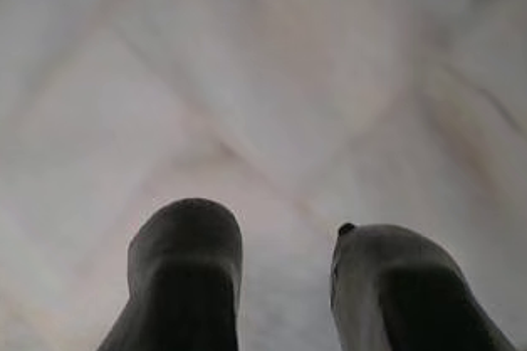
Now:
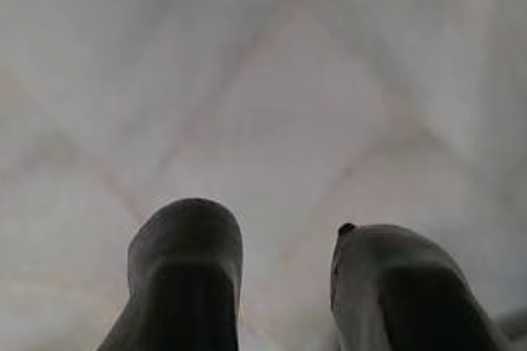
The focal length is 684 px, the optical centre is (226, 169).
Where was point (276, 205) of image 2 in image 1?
[74, 223]
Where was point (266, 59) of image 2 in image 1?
[66, 79]
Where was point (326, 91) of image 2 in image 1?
[125, 109]
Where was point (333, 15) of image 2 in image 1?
[133, 34]
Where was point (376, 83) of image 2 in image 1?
[174, 99]
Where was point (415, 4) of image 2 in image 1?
[214, 19]
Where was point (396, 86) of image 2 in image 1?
[194, 101]
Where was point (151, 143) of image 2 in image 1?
out of view
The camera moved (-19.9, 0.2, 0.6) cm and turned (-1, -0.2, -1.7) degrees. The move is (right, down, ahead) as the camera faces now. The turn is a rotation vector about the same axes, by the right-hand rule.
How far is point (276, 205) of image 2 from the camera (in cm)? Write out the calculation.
In image 1: (74, 223)
Lens distortion: small
Corrected for the turn = (74, 223) rotated by (1, 0.2, 1.7) degrees = (75, 206)
Disparity in x = 75 - 276 = -201 px
Pixels from centre = 75 - 226 = -151 px
Depth = (focal length * move right - pixels from centre * move ahead) / disparity = (684 * (-19.9) - (-151) * 0.6) / (-201) = (-13611.6 - (-90.6)) / (-201) = -13521 / (-201) = 67.3 cm
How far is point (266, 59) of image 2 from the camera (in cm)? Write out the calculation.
In image 1: (66, 79)
Lens distortion: small
Corrected for the turn = (66, 79) rotated by (1, 0.2, 1.7) degrees = (71, 62)
Disparity in x = 71 - 266 = -195 px
Pixels from centre = 71 - 226 = -155 px
Depth = (focal length * move right - pixels from centre * move ahead) / disparity = (684 * (-19.9) - (-155) * 0.6) / (-195) = (-13611.6 - (-93)) / (-195) = -13518.6 / (-195) = 69.3 cm
